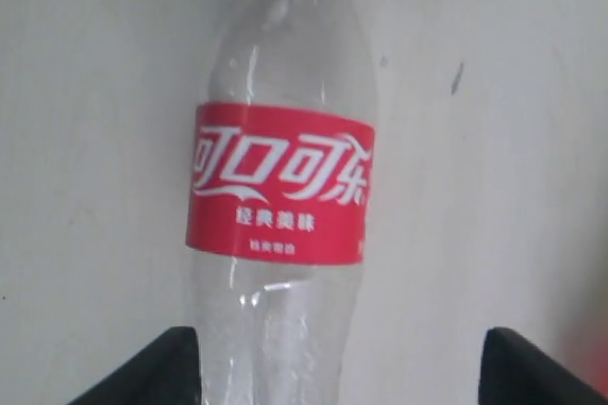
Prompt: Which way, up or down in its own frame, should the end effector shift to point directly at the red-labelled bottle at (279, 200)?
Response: Up

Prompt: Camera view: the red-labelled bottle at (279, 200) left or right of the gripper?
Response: Left

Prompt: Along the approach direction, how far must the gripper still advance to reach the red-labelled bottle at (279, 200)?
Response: 0.045m

